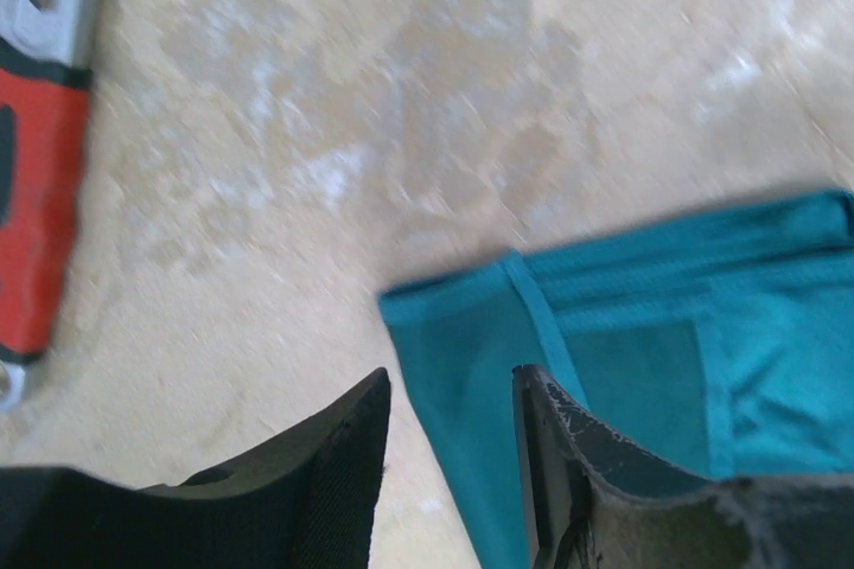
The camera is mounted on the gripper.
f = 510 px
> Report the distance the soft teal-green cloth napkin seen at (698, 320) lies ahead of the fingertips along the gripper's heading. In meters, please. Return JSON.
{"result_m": 0.034}
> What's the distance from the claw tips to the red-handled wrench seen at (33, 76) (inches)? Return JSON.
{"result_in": 6.2}
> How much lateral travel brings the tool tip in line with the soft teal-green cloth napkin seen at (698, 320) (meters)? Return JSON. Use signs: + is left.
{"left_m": -0.084}
